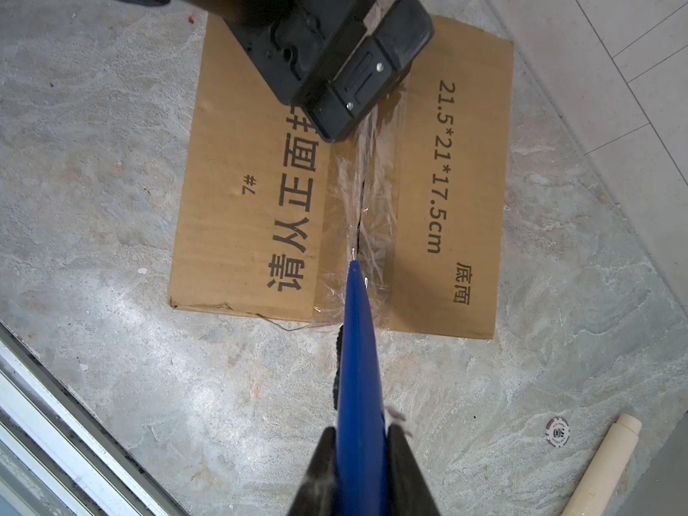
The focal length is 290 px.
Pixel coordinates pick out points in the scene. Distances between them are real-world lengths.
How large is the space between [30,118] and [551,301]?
67.6 centimetres

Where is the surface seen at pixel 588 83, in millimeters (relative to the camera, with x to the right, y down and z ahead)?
(355, -235, 424)

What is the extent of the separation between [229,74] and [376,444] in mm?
193

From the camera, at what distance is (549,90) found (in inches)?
18.40

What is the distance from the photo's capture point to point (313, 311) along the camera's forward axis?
172mm

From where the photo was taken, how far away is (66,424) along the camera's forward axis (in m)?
0.306

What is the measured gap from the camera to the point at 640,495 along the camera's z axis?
415mm

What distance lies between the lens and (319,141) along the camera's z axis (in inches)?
7.16

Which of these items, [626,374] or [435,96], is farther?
[626,374]

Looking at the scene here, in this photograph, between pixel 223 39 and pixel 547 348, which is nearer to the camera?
pixel 223 39

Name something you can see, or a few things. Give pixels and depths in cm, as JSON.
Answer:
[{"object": "express box", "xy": [234, 233], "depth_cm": 17.0}, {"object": "poker chip", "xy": [557, 432], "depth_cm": 39.7}]

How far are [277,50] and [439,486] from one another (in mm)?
464

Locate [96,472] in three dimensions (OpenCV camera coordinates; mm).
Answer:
(-262, 213, 303)

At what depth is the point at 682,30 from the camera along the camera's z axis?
331 millimetres

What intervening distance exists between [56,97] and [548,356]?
2.244 ft

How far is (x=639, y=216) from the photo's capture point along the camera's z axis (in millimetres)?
462

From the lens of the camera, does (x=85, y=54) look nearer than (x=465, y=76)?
No

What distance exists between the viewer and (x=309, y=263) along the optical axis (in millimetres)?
174
